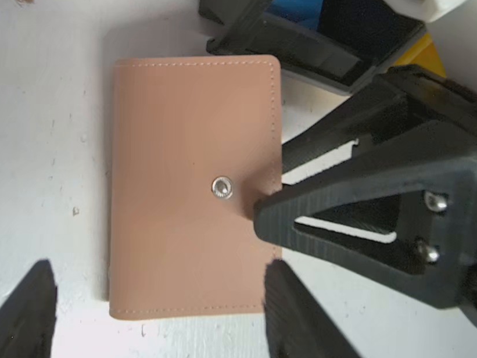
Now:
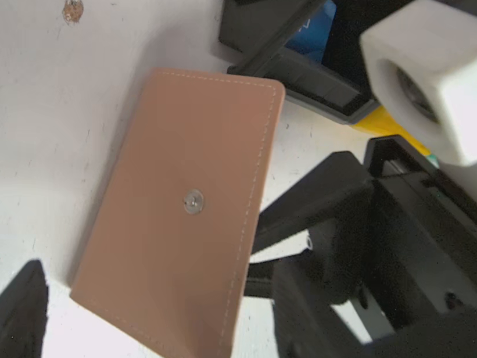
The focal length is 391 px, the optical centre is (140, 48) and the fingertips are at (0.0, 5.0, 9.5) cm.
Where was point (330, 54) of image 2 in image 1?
[326, 22]
